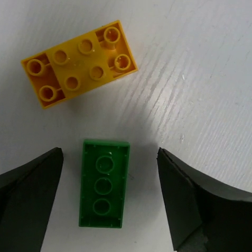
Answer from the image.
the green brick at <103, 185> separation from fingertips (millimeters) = 23
